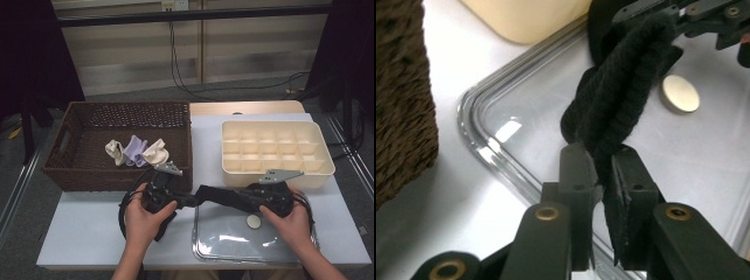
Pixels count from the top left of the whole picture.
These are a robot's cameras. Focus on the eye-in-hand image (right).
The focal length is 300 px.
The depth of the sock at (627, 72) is three inches.
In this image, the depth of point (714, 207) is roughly eight inches.
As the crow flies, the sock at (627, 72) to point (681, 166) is six inches.
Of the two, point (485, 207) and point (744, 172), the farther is point (744, 172).
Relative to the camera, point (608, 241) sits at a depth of seven inches.
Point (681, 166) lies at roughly eight inches from the camera.
